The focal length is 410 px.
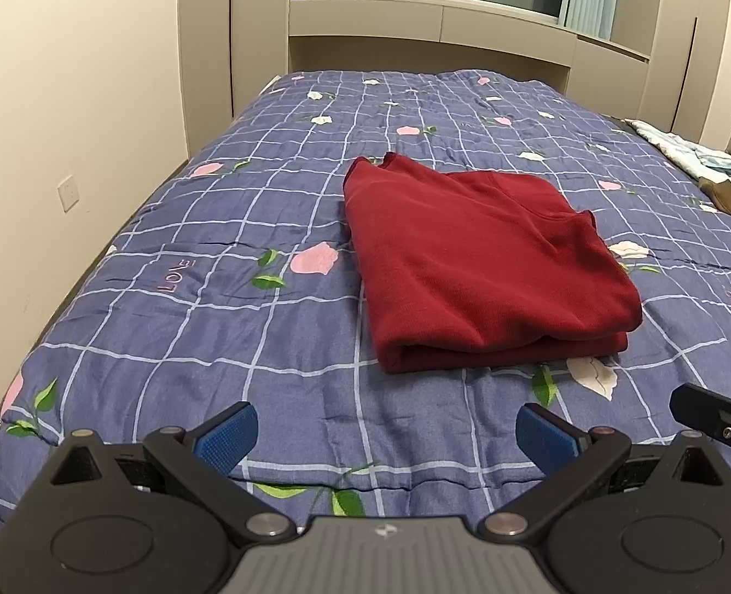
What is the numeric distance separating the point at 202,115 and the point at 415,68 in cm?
107.1

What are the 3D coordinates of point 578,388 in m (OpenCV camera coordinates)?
(0.140, 0.060, 0.238)

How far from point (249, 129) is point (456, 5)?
1.42 meters

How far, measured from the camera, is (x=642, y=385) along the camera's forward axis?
238 mm

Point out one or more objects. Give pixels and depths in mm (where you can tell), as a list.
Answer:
- dark red garment [481,262]: 268 mm
- wall [54,93]
- blue checked bedspread [209,312]: 289 mm
- pale patterned cloth [678,147]: 986 mm

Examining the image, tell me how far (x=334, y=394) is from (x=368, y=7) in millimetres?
1812

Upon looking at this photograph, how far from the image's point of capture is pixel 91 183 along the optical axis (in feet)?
3.67

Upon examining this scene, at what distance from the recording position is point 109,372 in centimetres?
22.6

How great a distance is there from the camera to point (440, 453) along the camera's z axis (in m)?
0.20

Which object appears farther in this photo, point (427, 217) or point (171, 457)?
point (427, 217)

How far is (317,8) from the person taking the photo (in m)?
1.46

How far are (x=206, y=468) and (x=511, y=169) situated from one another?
0.59 m

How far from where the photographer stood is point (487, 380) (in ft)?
0.79

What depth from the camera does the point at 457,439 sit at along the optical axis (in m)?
0.21

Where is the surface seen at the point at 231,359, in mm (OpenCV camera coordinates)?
(-85, 39, 247)

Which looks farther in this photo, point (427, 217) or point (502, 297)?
point (427, 217)

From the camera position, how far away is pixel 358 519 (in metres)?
0.06

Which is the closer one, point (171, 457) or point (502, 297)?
point (171, 457)
